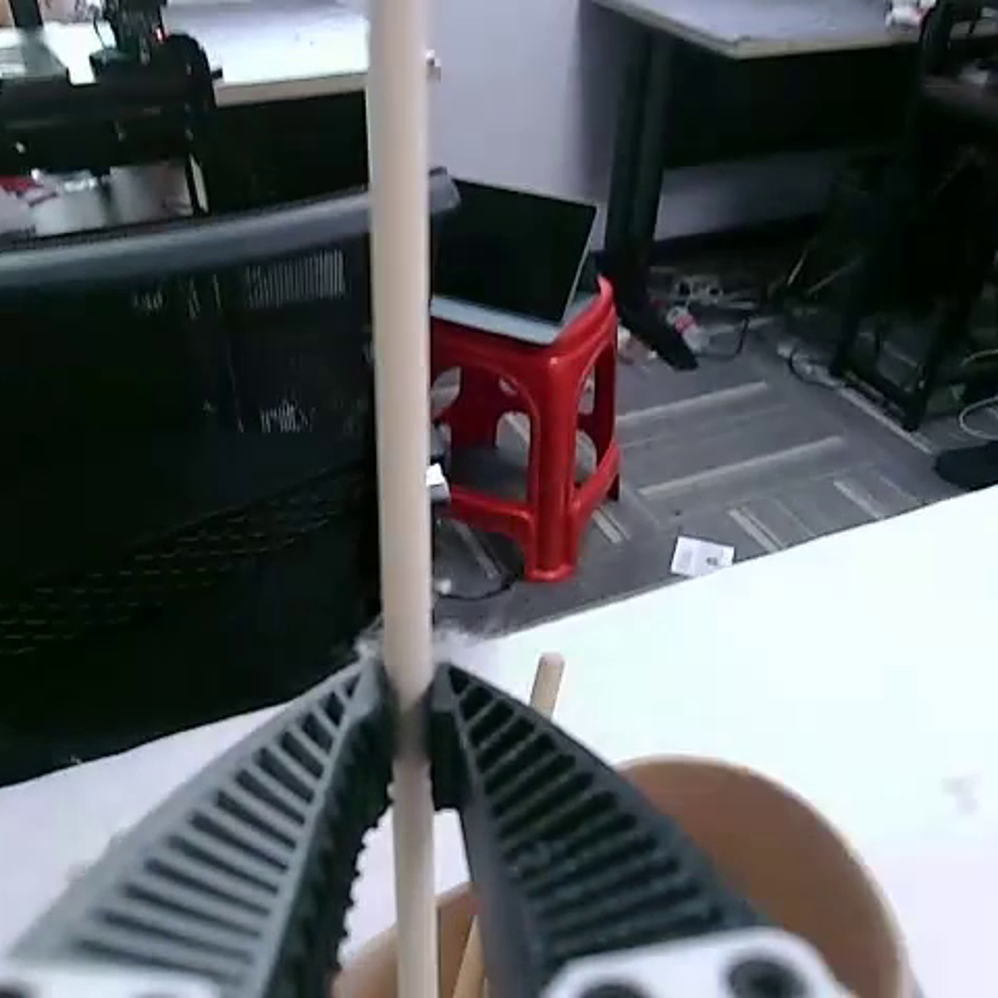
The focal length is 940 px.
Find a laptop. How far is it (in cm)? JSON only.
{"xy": [514, 248], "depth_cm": 137.4}
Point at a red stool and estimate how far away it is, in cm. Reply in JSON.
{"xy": [545, 375], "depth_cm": 135.3}
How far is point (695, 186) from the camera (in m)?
2.343
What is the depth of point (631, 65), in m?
2.021
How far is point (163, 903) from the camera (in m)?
0.084
